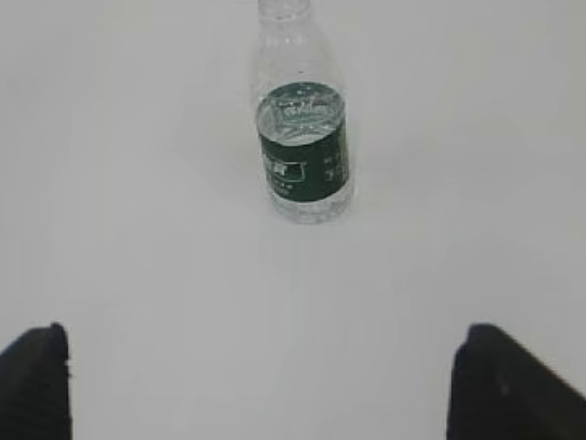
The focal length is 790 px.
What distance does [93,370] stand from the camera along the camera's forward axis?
487 millimetres

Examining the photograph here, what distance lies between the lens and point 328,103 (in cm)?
48.5

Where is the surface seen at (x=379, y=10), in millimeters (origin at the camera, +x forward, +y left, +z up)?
(707, -77, 187)

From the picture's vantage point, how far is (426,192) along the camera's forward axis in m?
0.56

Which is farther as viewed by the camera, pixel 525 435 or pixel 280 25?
pixel 280 25

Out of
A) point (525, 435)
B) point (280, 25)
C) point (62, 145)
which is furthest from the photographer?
point (62, 145)

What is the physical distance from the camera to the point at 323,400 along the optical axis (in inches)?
18.31

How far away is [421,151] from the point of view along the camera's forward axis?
589 mm

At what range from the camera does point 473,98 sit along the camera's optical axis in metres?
0.62

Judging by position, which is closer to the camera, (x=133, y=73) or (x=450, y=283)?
(x=450, y=283)

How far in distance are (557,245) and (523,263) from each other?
2.8cm

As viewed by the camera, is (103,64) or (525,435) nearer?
(525,435)

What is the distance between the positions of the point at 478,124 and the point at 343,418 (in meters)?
0.26

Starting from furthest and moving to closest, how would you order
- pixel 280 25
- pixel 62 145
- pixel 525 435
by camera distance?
pixel 62 145, pixel 280 25, pixel 525 435

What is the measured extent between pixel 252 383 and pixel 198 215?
141mm

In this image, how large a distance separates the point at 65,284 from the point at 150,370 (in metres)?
0.09

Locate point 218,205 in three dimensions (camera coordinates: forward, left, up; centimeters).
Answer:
(56.9, 5.4, 1.0)

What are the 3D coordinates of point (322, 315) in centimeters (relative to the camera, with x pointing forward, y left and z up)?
(50.3, -1.8, -6.0)

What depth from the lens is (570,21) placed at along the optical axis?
0.68 metres

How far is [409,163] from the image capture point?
1.912ft

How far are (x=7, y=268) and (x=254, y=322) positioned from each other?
0.585ft

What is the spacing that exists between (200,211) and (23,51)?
10.46 inches

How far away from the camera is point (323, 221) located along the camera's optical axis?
21.68 inches
